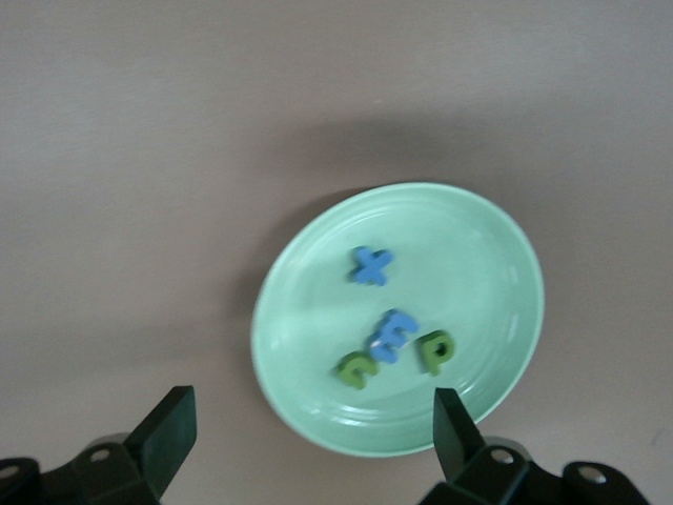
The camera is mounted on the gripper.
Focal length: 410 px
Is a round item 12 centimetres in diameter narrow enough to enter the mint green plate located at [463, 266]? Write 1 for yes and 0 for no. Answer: 1
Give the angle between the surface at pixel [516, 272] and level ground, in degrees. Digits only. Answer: 56
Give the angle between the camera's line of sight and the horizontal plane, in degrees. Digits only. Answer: 71
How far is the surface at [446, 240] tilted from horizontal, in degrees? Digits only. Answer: 7
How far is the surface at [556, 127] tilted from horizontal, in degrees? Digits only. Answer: 0
